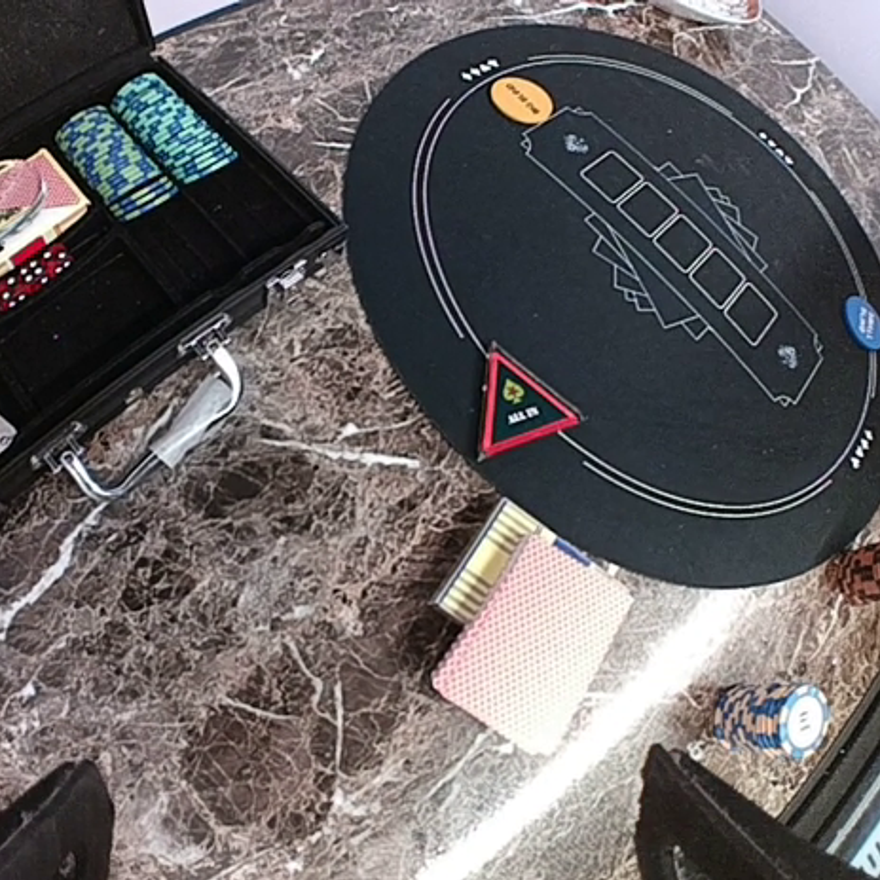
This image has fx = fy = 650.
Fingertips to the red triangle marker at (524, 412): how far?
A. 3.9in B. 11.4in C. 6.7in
B
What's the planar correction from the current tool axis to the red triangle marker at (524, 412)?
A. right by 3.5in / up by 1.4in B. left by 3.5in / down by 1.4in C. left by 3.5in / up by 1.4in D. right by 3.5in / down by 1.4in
D
